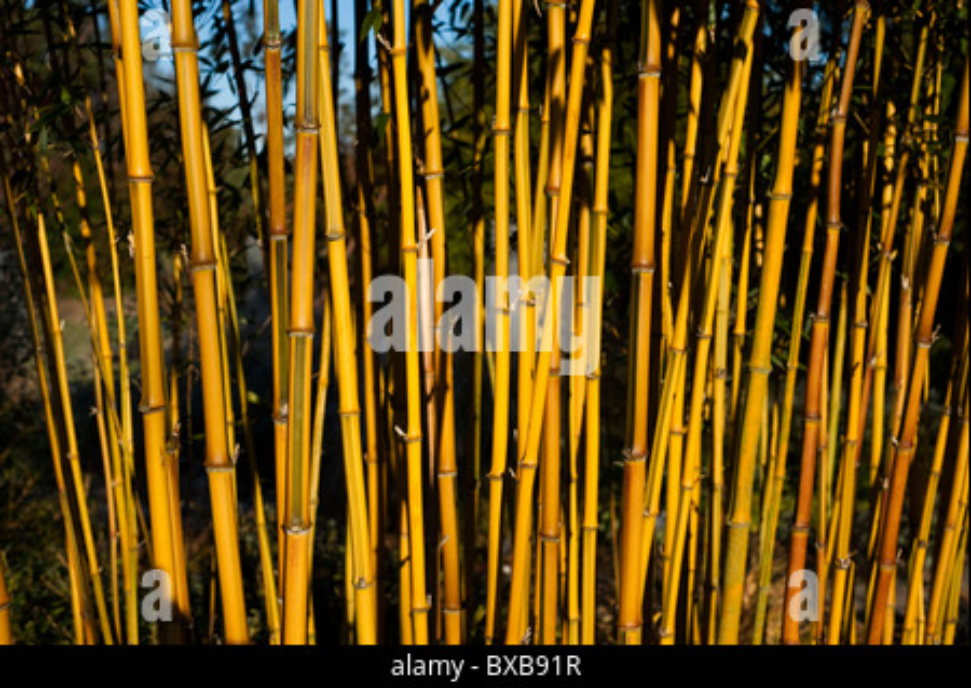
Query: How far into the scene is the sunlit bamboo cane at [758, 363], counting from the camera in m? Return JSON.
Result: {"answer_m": 2.27}
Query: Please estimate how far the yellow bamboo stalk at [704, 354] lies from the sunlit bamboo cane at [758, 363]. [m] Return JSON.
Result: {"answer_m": 0.10}
